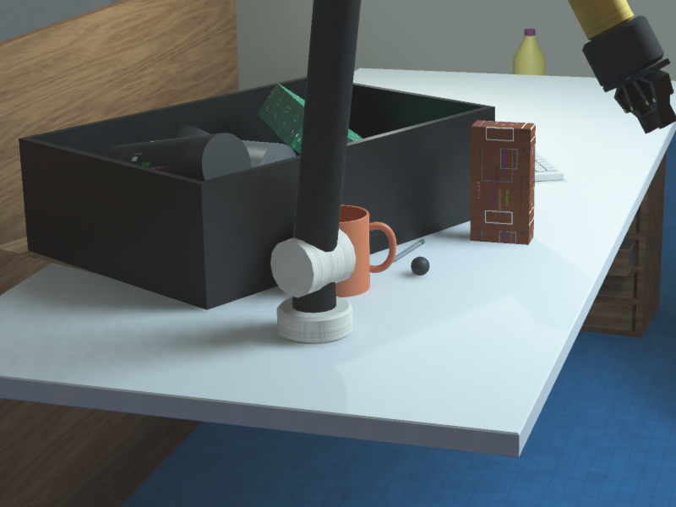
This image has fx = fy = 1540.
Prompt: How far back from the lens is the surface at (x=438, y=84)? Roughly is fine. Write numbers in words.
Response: Three hundred forty-one centimetres.

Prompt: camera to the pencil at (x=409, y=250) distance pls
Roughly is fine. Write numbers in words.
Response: Two hundred twenty-four centimetres.

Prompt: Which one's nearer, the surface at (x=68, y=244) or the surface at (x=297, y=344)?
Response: The surface at (x=297, y=344).

